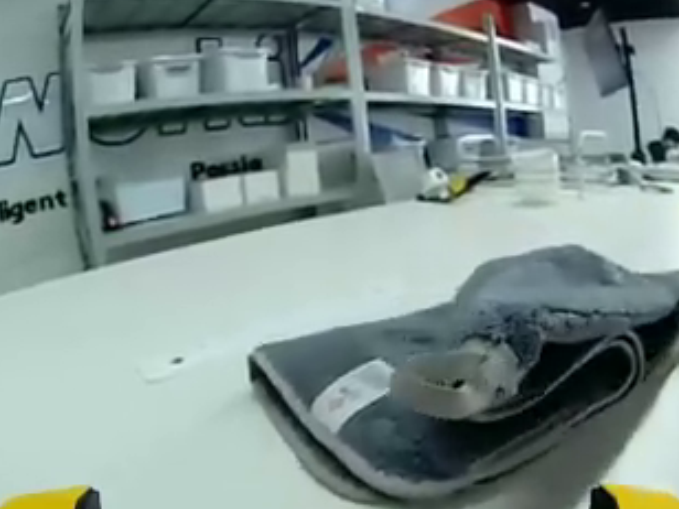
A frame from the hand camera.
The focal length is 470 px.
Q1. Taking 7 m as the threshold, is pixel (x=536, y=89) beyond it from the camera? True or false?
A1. False

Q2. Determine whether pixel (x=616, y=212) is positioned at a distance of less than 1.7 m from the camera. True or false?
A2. True

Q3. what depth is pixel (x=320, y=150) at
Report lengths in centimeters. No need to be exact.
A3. It's about 274 cm away.

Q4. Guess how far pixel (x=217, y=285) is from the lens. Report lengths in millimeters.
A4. Around 594 mm.

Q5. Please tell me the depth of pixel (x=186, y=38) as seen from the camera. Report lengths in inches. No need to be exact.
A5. It's about 97 in away.

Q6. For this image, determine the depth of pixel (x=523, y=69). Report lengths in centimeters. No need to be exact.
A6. Around 458 cm.

